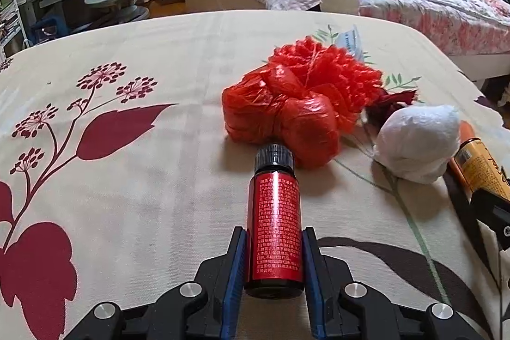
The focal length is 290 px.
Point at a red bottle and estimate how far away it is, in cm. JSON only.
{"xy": [275, 273], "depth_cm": 9.5}
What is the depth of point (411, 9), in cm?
67.1
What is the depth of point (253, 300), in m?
0.12
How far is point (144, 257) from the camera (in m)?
0.13
